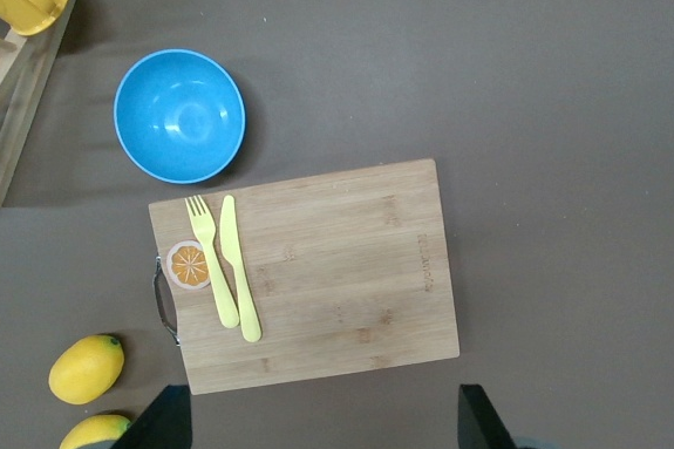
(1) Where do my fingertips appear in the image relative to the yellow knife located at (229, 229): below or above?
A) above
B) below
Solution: B
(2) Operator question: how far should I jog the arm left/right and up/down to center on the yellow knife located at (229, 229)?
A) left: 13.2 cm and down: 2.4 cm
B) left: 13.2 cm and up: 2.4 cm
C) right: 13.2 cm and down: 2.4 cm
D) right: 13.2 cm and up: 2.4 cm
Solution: B
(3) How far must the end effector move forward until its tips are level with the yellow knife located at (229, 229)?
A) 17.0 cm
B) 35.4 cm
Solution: B
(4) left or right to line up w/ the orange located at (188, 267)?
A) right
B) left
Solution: B
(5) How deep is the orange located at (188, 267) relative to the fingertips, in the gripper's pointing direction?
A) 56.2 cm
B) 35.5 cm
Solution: B
